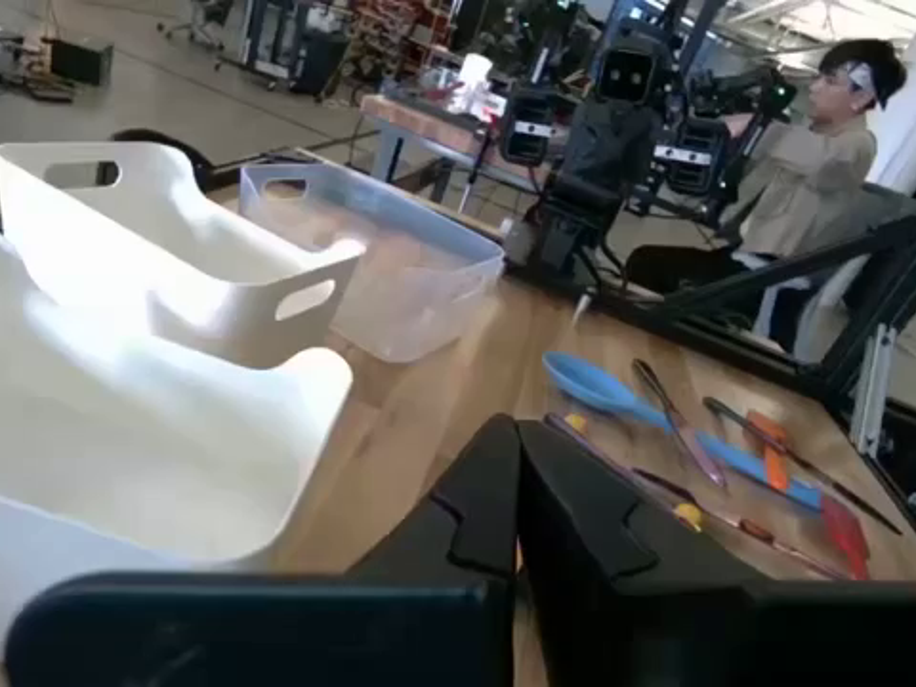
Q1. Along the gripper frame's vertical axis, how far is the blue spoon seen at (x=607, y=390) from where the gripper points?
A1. Shift 15.5 centimeters down.

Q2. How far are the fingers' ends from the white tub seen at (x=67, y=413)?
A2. 27.9 centimeters from the fingertips.

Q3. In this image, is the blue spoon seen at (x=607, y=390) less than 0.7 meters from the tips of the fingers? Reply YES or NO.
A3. YES

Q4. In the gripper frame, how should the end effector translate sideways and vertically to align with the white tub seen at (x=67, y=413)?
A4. It's 20.2 centimeters left and 7.8 centimeters down in the gripper's frame.

